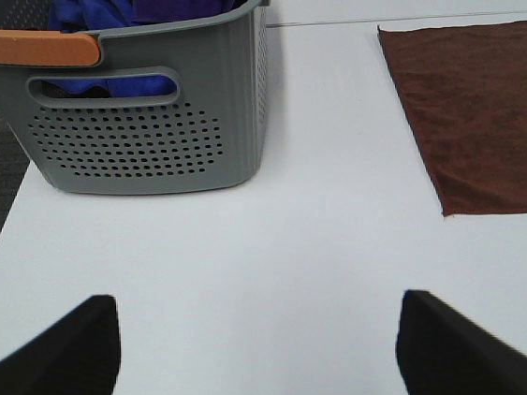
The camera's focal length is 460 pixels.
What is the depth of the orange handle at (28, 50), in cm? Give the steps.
Actual size ≈ 2.5 cm
Edge pixels: (28, 65), (30, 31)
Size in the image = √((30 - 28)² + (65 - 31)²) = 34 px
Distance from the camera = focal length · actual size / size in the image = 460 · 2.5 / 34 = 33.8 cm
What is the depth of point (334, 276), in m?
0.41
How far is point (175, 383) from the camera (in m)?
0.36
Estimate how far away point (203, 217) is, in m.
0.46
